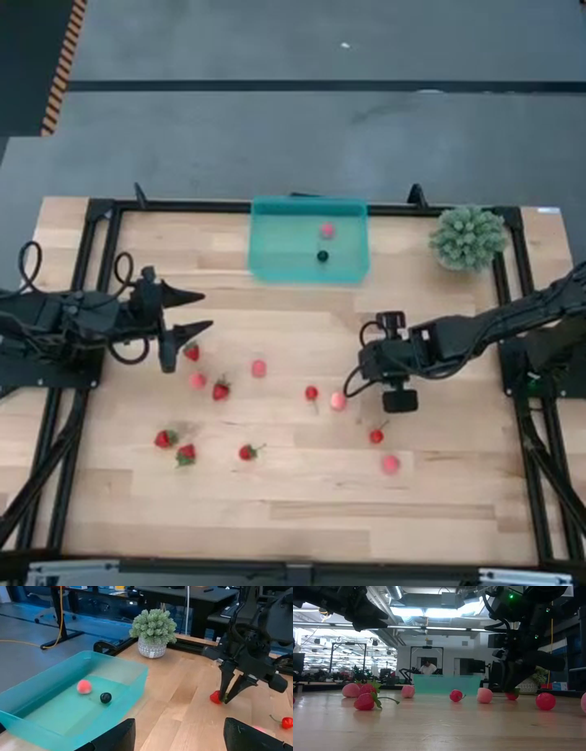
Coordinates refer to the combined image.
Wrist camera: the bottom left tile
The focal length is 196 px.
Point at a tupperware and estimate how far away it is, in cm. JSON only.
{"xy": [58, 707], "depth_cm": 41.1}
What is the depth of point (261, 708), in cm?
47.1
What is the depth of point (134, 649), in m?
0.703
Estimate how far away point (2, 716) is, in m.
0.310
